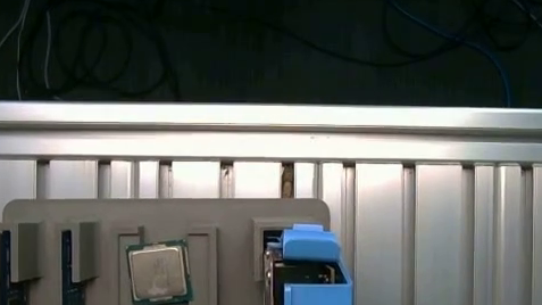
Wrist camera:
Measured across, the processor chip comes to 3.5 cm.
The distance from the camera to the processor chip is 27.2 cm.
